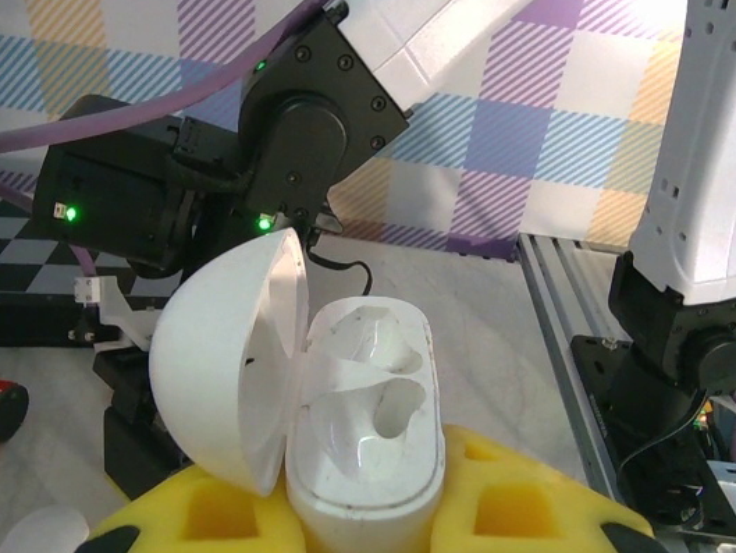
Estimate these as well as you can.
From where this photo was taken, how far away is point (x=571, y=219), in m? ~0.701 m
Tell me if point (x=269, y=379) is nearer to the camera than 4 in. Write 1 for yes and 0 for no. 1
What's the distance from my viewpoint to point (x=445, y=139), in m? ~0.659 m
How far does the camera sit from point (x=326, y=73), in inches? ~8.5 in
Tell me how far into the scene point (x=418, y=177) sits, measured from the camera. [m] ~0.686 m
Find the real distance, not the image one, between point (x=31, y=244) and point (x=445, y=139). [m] ~0.455 m
